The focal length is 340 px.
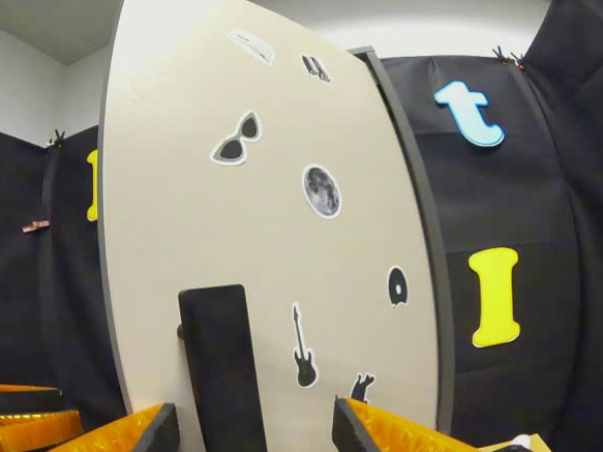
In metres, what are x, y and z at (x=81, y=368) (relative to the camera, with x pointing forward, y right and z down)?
(0.572, -0.501, 0.372)

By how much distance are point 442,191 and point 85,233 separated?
78.5 cm

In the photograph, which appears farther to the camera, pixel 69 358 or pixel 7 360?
pixel 69 358

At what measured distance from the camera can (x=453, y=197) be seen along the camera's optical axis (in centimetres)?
58.5

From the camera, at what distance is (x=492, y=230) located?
56.0cm

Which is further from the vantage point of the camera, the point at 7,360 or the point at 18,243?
the point at 18,243

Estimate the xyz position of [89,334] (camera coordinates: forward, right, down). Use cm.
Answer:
(60.5, -48.0, 27.9)

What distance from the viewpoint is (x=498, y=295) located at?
0.529 metres

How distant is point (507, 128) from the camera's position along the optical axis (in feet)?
1.923

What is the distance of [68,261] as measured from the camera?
63.5 centimetres

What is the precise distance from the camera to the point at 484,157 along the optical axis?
1.931ft

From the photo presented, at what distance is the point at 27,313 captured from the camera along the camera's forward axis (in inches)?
21.55

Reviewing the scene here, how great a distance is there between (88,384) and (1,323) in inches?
10.42

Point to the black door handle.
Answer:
[227, 399]

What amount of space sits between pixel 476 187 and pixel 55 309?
3.164 feet

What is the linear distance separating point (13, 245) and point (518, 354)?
1141mm

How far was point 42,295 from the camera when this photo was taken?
0.591 metres

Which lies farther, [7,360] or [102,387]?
[102,387]
